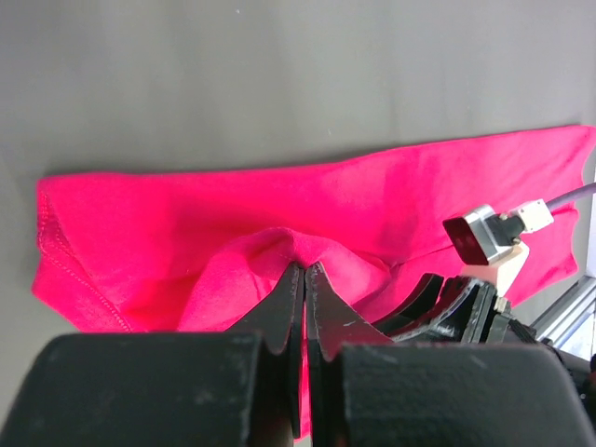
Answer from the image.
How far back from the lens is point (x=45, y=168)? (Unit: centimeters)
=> Point (x=45, y=168) lies at roughly 17.3 cm from the camera.
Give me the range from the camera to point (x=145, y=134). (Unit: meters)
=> Looking through the camera, point (x=145, y=134) is about 0.196 m away.
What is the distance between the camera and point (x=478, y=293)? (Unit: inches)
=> The camera sees point (x=478, y=293) at a depth of 9.3 in.
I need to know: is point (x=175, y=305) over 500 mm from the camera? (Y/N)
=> N
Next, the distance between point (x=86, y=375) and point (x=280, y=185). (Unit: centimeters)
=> As the crow flies, point (x=86, y=375) to point (x=280, y=185) is 20.8 cm.
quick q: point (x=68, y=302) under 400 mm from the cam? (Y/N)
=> Y
